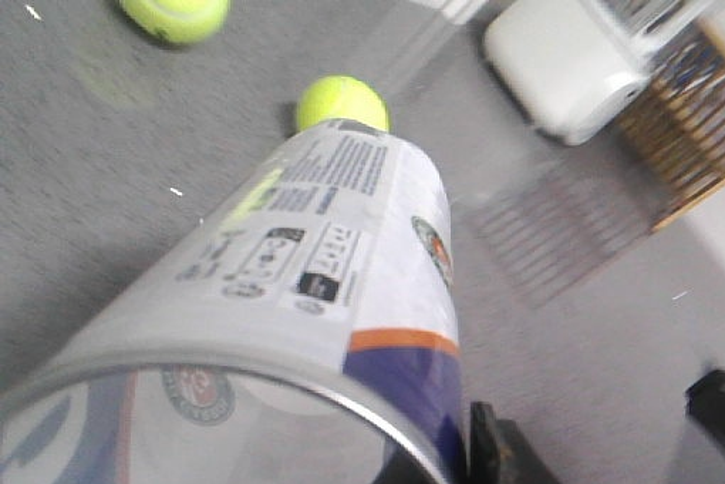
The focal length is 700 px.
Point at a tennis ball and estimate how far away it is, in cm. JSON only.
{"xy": [336, 96], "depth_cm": 48.1}
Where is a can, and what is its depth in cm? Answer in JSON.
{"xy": [235, 454], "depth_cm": 15.9}
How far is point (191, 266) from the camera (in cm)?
12.3
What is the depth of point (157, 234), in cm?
35.9
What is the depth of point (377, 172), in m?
0.18
